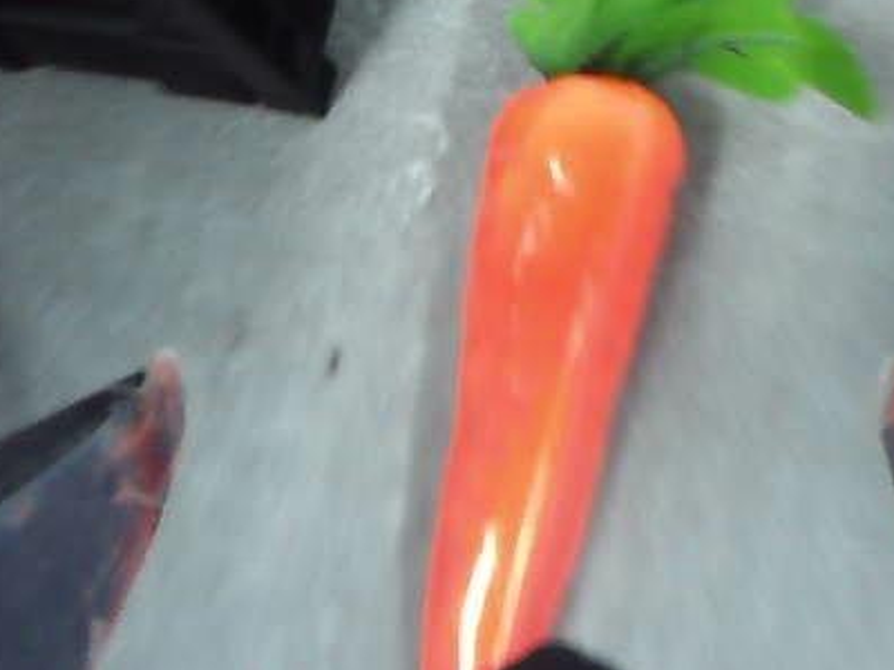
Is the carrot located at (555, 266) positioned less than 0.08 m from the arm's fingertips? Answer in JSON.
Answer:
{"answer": true}
